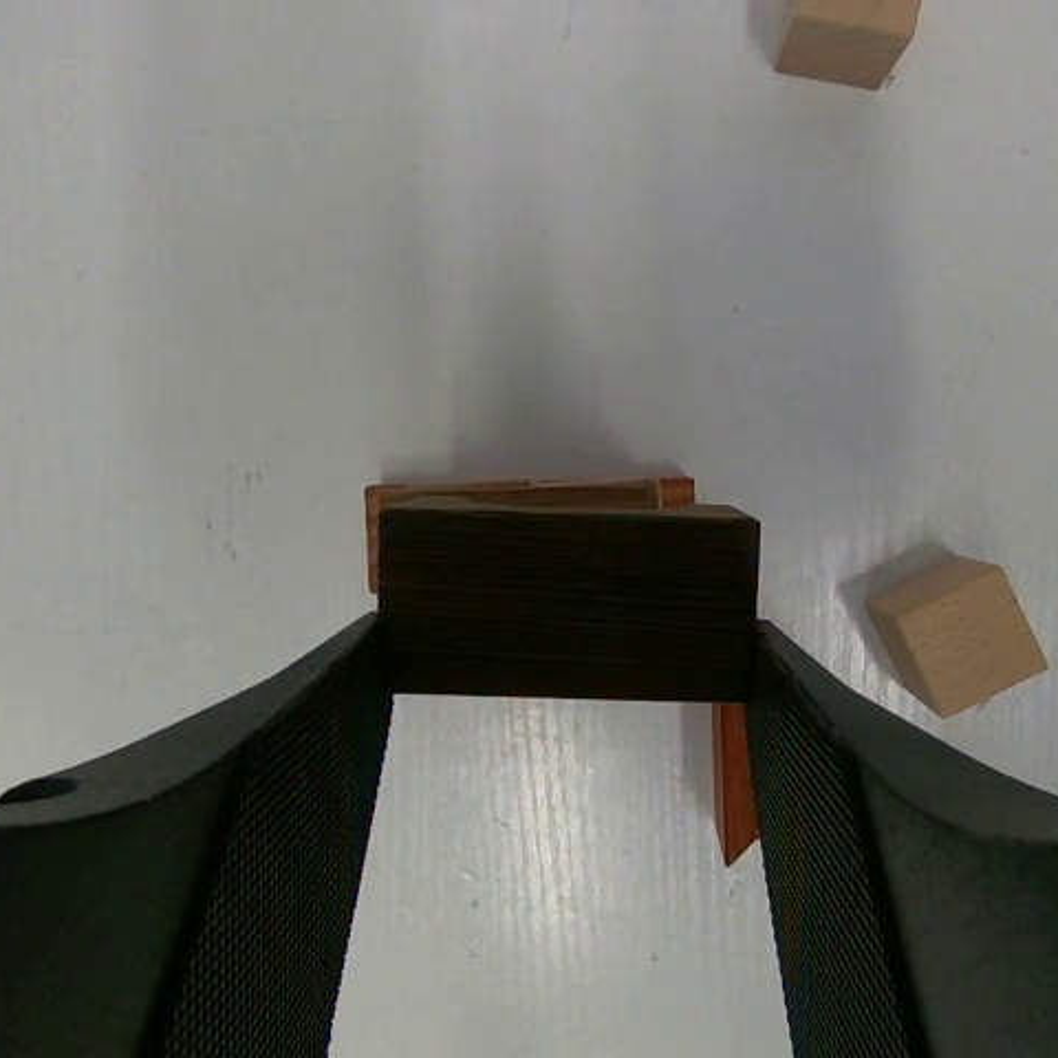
Q1. Ignore everything else; how wide is the dark block seen at column 505, row 600? [centimetres] Roughly is fine. Leave out the unit.
A1. 3

Q2. Need the dark block seen at column 505, row 600's length. [centimetres] Roughly is fine. Leave out the unit.
A2. 6

Q3. Need depth of the tan cube seen at column 955, row 629 from the camera. [centimetres] Roughly is fine. Leave out the unit.
A3. 21

